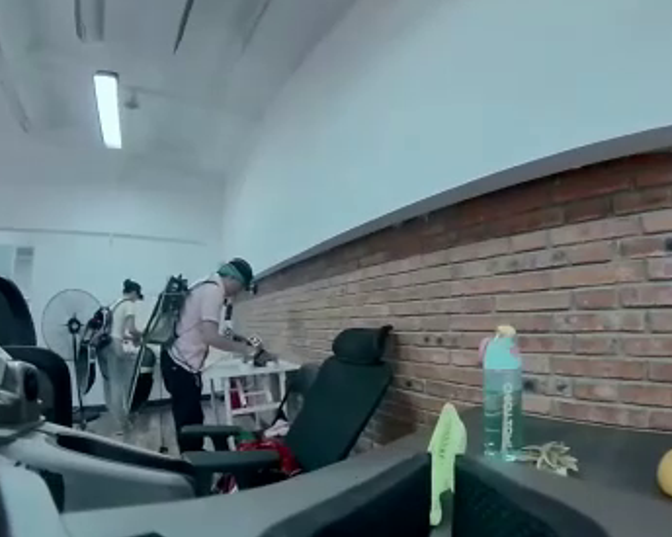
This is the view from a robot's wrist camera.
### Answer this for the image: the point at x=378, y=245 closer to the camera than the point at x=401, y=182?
No

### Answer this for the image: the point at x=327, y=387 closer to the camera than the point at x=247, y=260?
Yes

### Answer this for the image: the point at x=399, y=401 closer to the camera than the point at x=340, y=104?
Yes

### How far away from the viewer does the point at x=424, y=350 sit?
1.02 m

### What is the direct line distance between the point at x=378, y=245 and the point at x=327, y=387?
0.66 m

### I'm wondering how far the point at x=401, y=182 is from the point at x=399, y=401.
0.86 m

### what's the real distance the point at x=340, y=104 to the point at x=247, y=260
1.75 m

